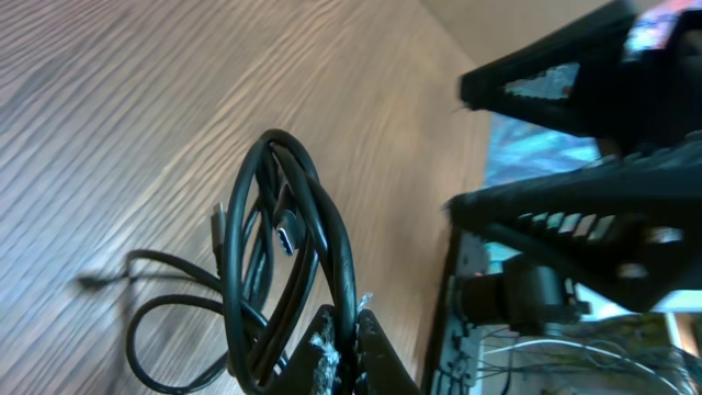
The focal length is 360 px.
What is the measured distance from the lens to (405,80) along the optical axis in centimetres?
60.5

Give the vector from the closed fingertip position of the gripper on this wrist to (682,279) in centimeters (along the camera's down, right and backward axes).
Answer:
(-0.8, 10.4, -1.5)

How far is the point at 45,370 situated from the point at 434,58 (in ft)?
2.295

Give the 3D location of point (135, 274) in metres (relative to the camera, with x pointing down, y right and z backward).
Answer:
(0.062, -0.174, -0.285)

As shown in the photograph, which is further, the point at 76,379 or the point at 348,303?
the point at 76,379

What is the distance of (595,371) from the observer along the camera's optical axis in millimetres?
1189

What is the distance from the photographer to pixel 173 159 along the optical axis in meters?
0.331

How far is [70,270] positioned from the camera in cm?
26.1

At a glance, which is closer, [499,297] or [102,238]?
[102,238]

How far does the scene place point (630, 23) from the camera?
15.2 cm

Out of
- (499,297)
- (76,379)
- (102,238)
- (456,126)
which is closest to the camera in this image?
(76,379)

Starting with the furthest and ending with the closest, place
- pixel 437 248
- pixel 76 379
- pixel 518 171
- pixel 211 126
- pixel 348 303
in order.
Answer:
pixel 518 171, pixel 437 248, pixel 211 126, pixel 76 379, pixel 348 303

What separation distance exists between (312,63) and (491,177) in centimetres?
75.7

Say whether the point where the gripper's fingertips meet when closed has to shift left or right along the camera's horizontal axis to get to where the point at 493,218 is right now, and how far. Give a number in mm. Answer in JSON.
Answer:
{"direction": "right", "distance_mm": 51}

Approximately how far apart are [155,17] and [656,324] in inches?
60.24

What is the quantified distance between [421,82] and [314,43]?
0.224 metres

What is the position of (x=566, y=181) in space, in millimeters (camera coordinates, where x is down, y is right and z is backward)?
(-5, 67, -112)

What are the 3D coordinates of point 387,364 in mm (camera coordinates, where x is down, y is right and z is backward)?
(30, 6, -63)

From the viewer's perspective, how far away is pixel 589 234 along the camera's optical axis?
12.5 cm

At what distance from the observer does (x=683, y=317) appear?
3.815ft

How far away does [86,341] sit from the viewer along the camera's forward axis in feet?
0.833

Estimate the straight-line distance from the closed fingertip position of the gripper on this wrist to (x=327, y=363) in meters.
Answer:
0.031

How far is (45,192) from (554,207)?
0.332m

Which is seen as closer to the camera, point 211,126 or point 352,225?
point 211,126

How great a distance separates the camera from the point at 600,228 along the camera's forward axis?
0.125 meters

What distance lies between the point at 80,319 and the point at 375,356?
283 millimetres

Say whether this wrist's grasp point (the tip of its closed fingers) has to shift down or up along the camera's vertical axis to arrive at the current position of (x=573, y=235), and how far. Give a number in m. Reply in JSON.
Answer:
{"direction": "up", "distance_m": 0.020}
